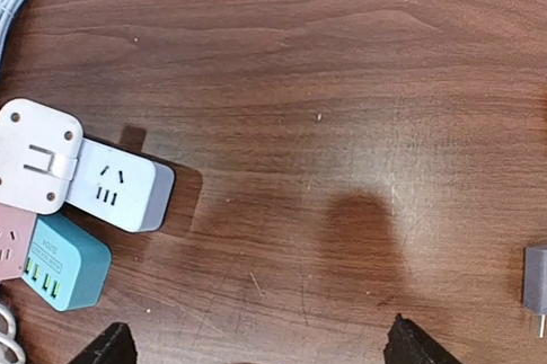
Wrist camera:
How far across, left or right, is the white adapter at 122,188 from the jaws in inches? Roughly is fine.
3 inches to the left
I want to know the distance between the gripper fingertips and the light blue power strip at 67,263. Measure in inches. Roughly is fine.
7 inches
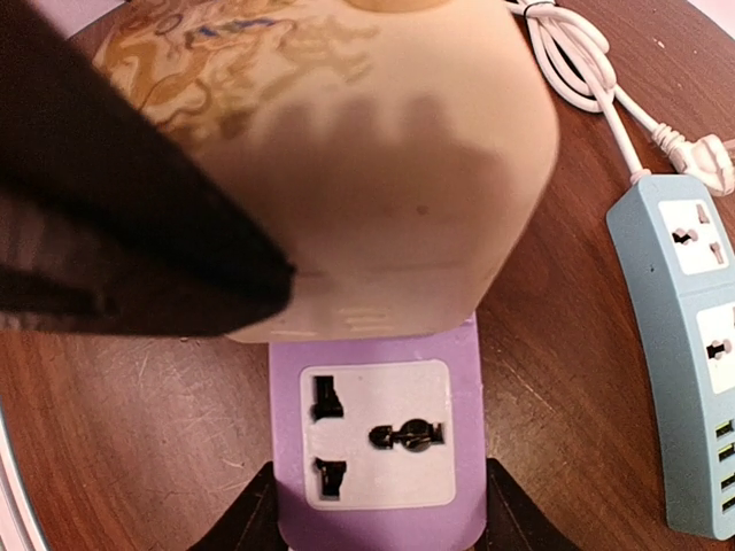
How far across, left or right, is the teal power strip at 667,230 from the jaws in inches? Roughly is fine.
5 inches to the right
I want to know the distance between the gripper fingertips and the purple power strip at 450,527. Measure in inches. Roughly is fine.
1 inch
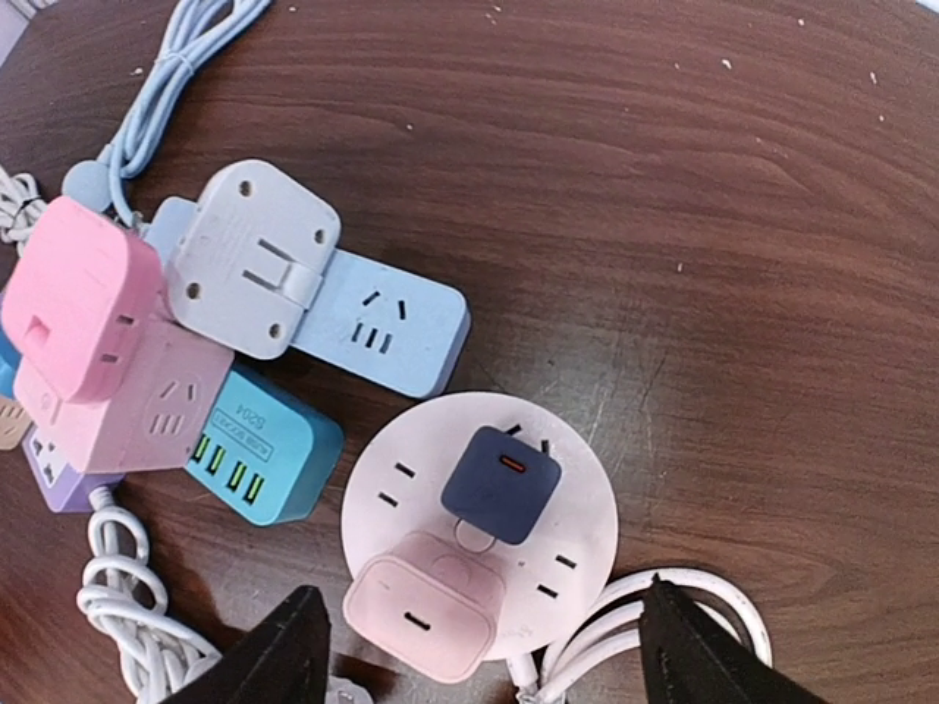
How far across, left or right, is the socket at 555,572 from the jaws in inches? Roughly is fine.
1 inch to the right
